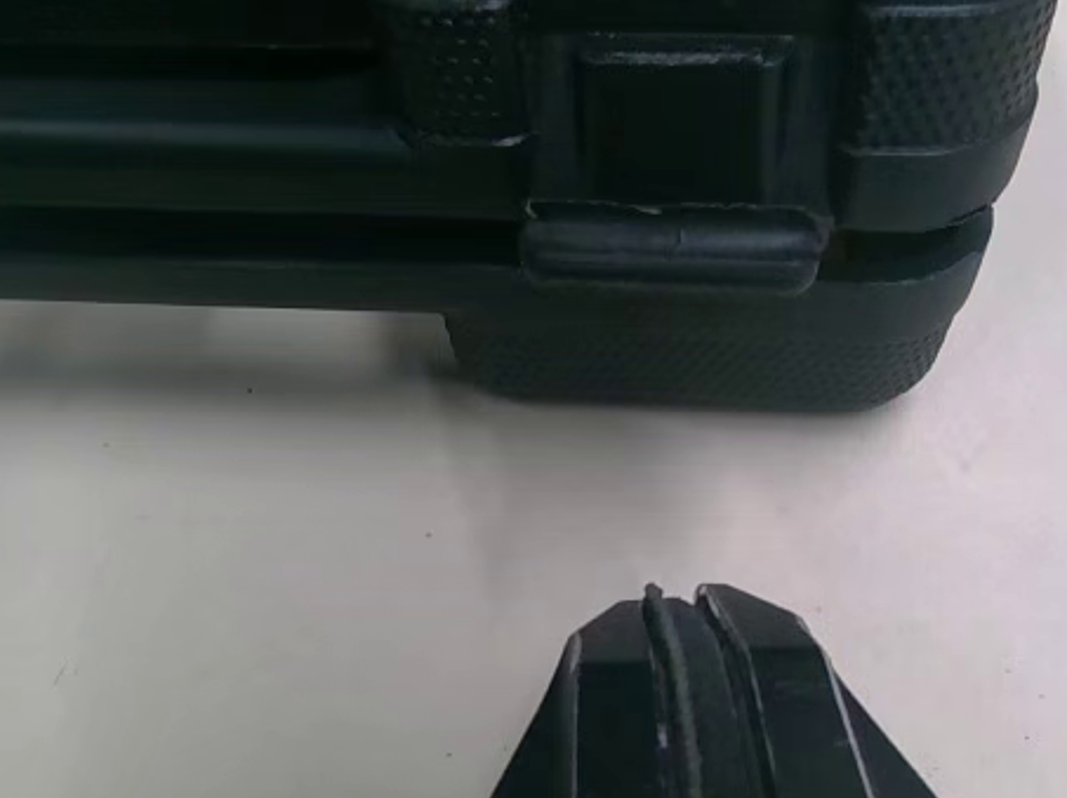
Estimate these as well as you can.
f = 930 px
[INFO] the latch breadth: 1.0 inches
